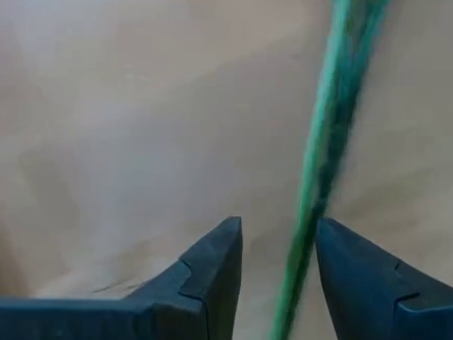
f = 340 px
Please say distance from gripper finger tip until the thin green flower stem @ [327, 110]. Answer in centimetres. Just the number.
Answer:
4.8
